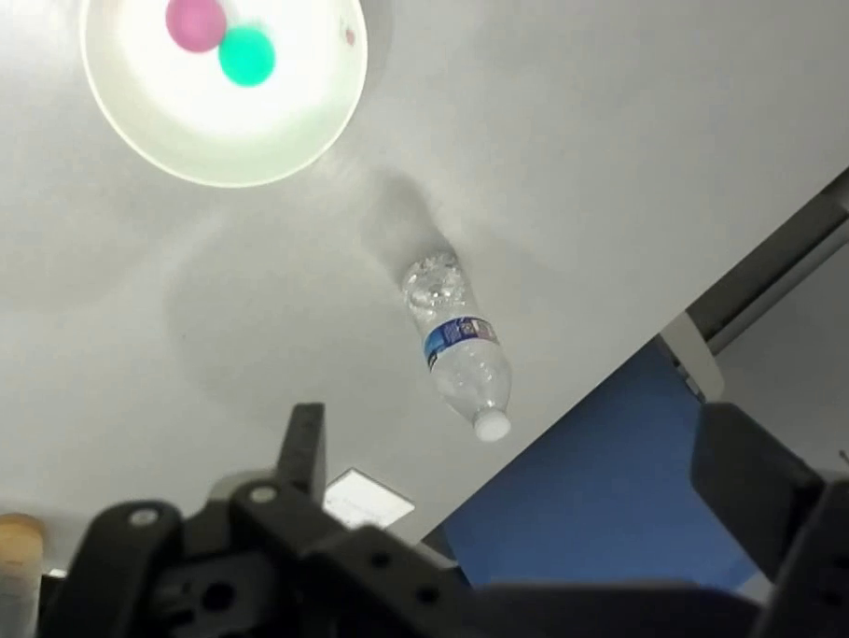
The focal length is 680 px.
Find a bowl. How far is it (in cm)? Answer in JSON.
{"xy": [228, 134], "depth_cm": 51.5}
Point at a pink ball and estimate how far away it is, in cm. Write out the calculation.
Location: (190, 29)
Edges: (167, 26), (226, 26)
Apparent size = 226 - 167 = 59 px
Actual size ≈ 3.8 cm
Depth = focal length * actual size / apparent size = 680 * 3.8 / 59 = 43.8 cm
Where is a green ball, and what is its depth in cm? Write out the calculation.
Location: (244, 49)
Edges: (218, 56), (274, 56)
Apparent size = 274 - 218 = 56 px
Actual size ≈ 3.8 cm
Depth = focal length * actual size / apparent size = 680 * 3.8 / 56 = 46.1 cm
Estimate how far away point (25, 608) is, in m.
0.71
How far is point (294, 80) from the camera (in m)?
0.51
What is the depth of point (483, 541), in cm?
109.3
